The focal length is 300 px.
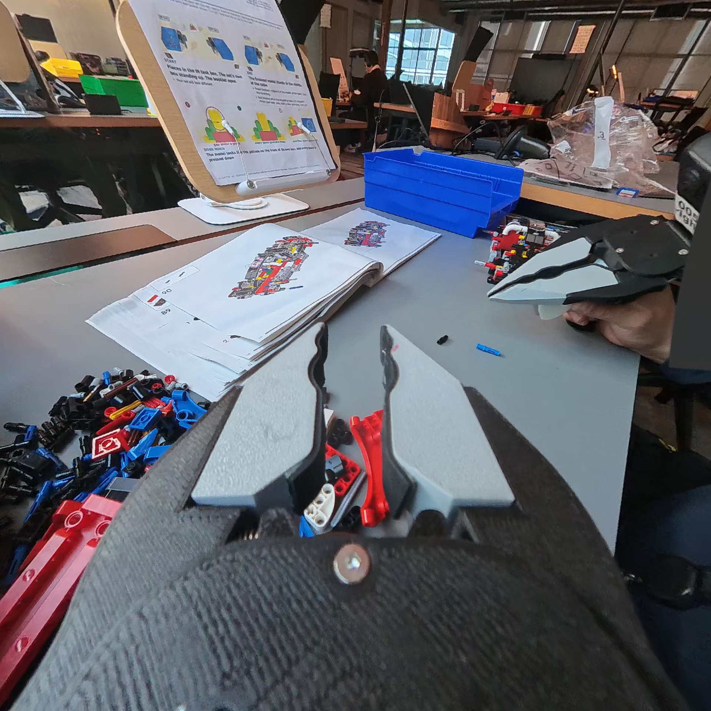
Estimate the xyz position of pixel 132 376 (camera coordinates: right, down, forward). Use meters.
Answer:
(-0.187, 0.017, 0.250)

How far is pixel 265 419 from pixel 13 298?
0.423 m

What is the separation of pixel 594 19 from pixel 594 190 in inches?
288.25

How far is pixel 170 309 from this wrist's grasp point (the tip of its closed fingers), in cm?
26.2

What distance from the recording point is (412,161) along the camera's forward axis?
30.13 inches

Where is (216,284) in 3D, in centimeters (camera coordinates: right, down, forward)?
(-16.4, -8.3, 35.1)

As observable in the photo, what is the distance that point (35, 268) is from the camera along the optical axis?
0.371m

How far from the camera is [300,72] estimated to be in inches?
21.75

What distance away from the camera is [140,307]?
319 millimetres

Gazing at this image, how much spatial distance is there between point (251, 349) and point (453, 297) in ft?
0.891

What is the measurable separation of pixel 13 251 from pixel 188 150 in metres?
0.269

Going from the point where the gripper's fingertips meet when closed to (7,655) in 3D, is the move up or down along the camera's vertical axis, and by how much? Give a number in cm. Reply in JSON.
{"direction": "down", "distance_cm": 13.1}

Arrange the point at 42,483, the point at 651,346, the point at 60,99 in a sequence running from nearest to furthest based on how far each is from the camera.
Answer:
the point at 42,483
the point at 651,346
the point at 60,99

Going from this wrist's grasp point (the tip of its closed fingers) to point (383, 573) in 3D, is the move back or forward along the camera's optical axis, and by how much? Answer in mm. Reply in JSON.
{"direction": "back", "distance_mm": 104}

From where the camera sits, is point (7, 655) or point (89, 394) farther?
point (89, 394)

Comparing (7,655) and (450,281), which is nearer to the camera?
(7,655)

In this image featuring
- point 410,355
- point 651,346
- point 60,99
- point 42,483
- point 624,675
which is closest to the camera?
point 624,675

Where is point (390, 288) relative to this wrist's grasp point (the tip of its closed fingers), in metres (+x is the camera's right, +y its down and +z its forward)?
(0.048, -0.076, 0.254)

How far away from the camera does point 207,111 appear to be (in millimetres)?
430

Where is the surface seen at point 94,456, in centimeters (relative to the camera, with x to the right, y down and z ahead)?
(-16.6, 6.4, 18.9)

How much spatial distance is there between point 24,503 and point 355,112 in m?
4.796

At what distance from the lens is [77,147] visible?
1.192 metres

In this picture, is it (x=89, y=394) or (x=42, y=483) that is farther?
(x=89, y=394)

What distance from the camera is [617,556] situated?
0.839 ft

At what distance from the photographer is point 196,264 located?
0.376 m

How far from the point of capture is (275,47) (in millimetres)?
515

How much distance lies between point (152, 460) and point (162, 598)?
174mm
